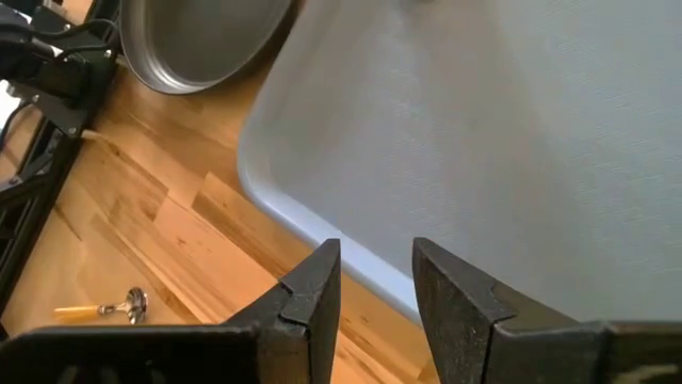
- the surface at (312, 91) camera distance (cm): 32.7
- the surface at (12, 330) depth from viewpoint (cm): 47.6
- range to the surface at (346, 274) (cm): 29.6
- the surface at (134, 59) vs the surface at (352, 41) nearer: surface at (352, 41)
